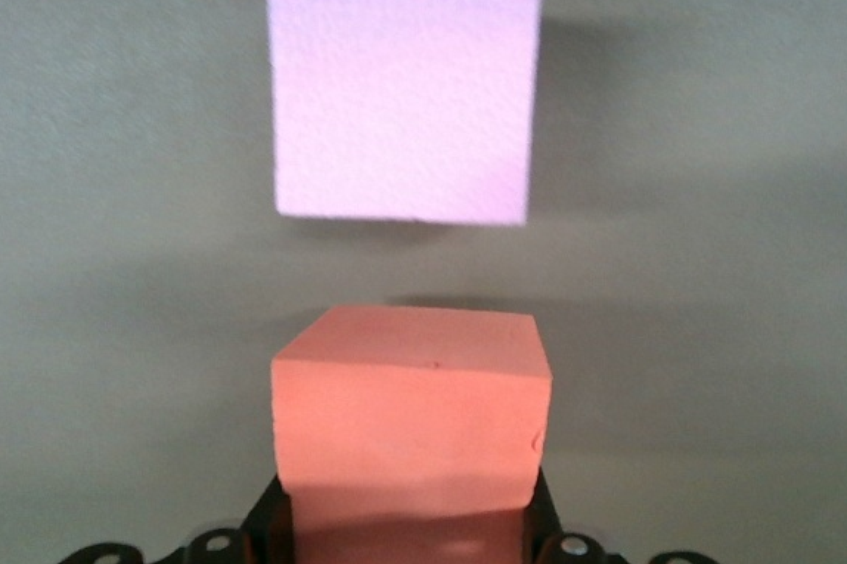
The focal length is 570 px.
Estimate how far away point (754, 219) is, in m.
0.191
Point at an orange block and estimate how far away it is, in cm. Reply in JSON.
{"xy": [410, 411], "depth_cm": 12.0}
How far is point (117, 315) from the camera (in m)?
0.207
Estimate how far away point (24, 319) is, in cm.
20.9
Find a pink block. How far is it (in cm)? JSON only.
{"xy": [405, 42], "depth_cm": 12.4}
